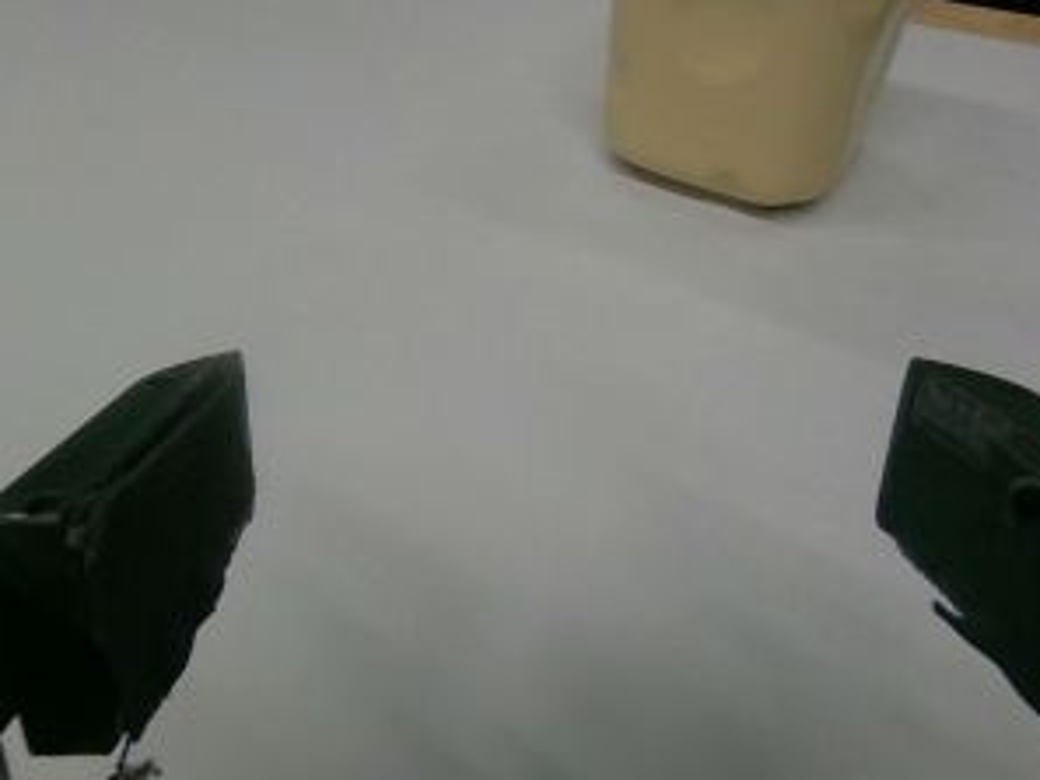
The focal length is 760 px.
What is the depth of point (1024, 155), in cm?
28.9
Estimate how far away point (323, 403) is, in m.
0.209
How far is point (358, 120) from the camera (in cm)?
31.8
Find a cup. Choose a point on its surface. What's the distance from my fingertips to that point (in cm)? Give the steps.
Where the fingertips would meet: at (549, 403), depth: about 11.2 cm
Cup: at (754, 64), depth: about 22.5 cm
Forward = object depth - fingertip depth = 22.5 - 11.2 = 11.3 cm
Right of the fingertips: about 7.0 cm
Down from the fingertips: about -9.4 cm
Distance = sqrt(forward^2 + right^2 + down^2) = sqrt(11.3^2 + 7.0^2 + (-9.4)^2) = 16.3 cm
